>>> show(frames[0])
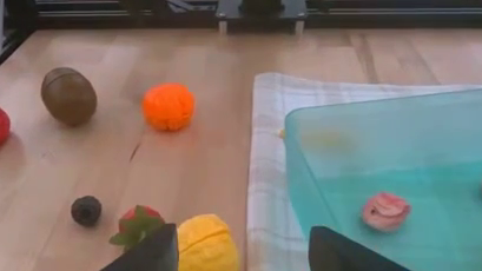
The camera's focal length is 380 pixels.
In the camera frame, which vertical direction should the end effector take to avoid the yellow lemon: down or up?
Up
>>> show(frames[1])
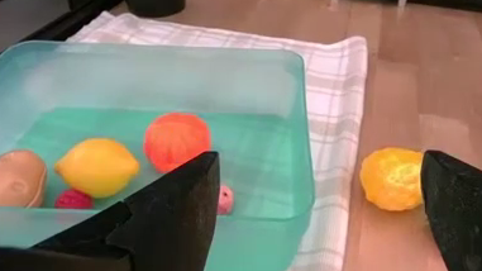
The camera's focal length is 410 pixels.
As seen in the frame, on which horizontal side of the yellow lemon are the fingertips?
Right
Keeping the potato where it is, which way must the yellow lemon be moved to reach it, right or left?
Left
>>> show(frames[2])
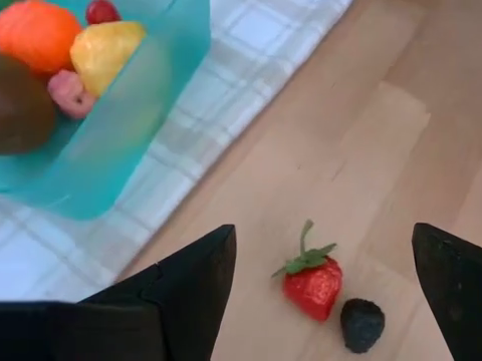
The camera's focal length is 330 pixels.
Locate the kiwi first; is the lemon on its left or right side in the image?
Right
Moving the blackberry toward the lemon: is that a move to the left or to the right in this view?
Left
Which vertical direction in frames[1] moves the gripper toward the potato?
Down
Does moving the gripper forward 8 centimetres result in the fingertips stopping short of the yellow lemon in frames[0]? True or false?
True
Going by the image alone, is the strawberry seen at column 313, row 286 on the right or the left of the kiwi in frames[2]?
Right
